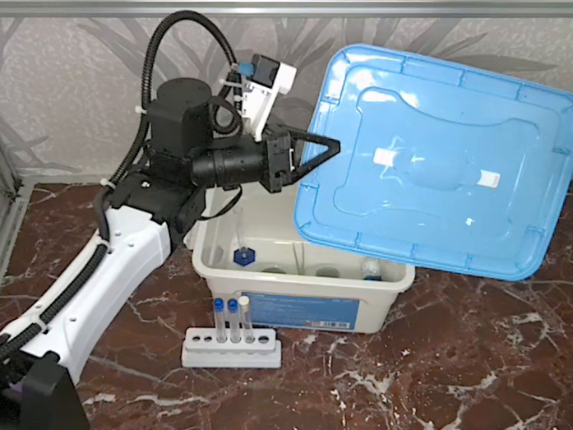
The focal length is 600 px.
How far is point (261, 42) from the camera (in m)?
1.053
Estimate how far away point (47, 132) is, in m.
1.197
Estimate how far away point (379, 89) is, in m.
0.719
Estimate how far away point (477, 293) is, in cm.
107.1
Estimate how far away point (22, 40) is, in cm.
104.3
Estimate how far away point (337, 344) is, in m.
1.011
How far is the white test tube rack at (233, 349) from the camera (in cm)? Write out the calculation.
Actual span ≈ 16.3 cm
Opposite edges: (182, 349), (284, 349)
Span in pixels = 284 − 182 = 102 px
Distance from the camera = focal length × actual span ÷ span in pixels = 600 × 16.3 ÷ 102 = 95.9 cm
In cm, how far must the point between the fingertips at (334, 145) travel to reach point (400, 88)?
10.3
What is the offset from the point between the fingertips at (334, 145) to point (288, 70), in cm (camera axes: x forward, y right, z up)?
-5.9, -5.7, 7.6
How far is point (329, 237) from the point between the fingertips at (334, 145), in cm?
11.5
